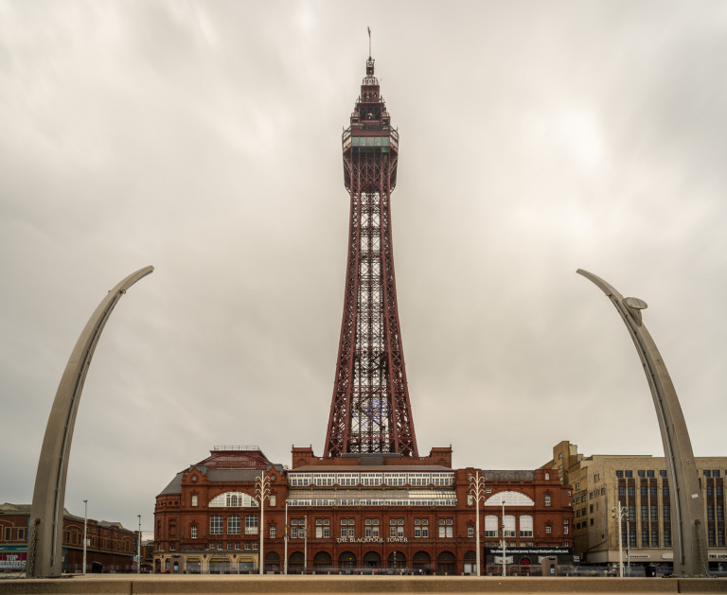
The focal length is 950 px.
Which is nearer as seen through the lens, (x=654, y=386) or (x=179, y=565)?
(x=654, y=386)

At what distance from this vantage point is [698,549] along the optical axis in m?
32.4

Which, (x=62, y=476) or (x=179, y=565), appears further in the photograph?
(x=179, y=565)

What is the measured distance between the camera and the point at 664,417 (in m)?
34.1

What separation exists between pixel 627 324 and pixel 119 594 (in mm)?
20331

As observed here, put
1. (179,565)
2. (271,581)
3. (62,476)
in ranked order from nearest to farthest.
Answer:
(271,581), (62,476), (179,565)

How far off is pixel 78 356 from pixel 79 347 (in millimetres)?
351

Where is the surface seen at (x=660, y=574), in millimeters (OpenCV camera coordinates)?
(24845, 23221, 79125)

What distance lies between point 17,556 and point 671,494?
189 feet

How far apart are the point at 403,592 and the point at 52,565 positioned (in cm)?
1283

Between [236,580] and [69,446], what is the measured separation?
9.11 metres

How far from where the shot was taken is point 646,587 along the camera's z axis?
2867cm

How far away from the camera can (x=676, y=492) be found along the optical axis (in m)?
33.5

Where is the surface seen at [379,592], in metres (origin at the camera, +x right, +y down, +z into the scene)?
(0.46, 8.66, 27.70)

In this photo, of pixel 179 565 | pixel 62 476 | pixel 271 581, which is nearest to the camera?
pixel 271 581

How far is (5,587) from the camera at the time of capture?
90.6ft

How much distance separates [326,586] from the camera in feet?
90.8

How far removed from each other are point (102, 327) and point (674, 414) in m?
21.0

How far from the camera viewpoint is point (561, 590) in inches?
1105

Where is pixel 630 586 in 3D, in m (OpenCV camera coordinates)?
(7.99, 8.63, 28.25)

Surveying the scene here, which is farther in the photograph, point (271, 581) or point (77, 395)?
point (77, 395)

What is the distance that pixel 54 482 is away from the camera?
1289 inches

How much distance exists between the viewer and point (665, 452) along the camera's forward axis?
3447 centimetres
